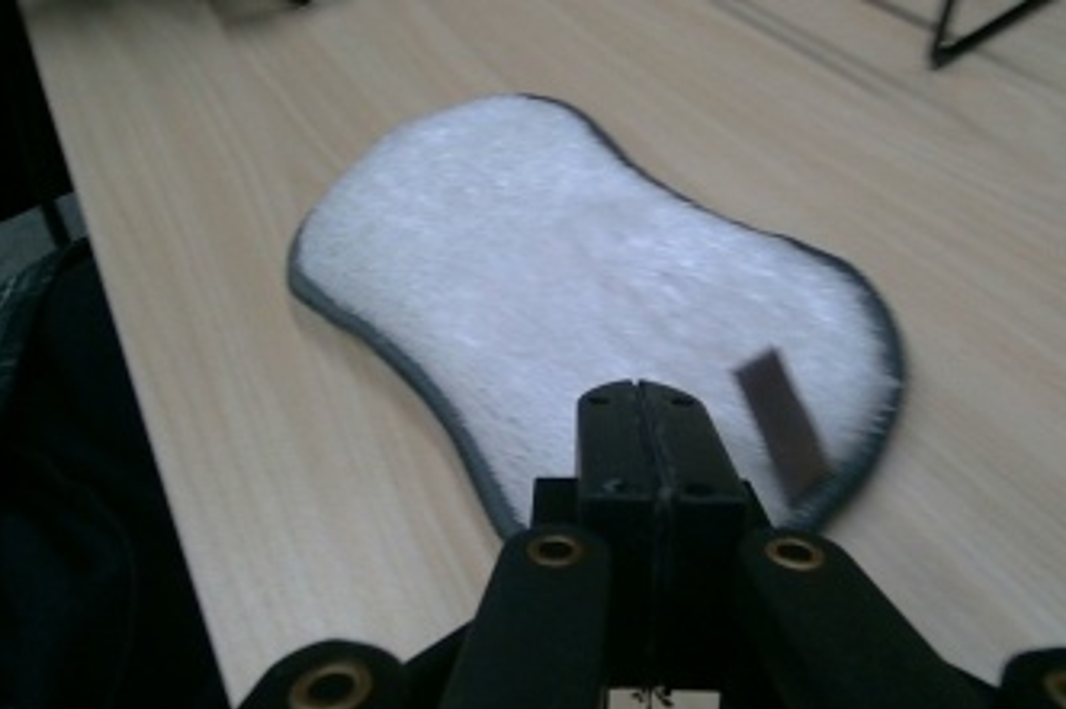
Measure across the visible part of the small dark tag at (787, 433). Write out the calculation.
True span ≈ 3.0 cm
Edge pixels: (754, 356), (811, 488)
Span in pixels = √((811 − 754)² + (488 − 356)²) = 144 px
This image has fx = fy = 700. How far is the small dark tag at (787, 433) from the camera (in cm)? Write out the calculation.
Depth = focal length × true span / span in pixels = 700 × 3.0 / 144 = 14.6 cm
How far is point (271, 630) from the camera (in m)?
0.15
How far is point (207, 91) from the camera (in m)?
0.28
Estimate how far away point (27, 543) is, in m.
0.23
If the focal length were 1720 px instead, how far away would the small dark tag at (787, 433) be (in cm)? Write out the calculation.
Depth = focal length × true span / span in pixels = 1720 × 3.0 / 144 = 35.8 cm
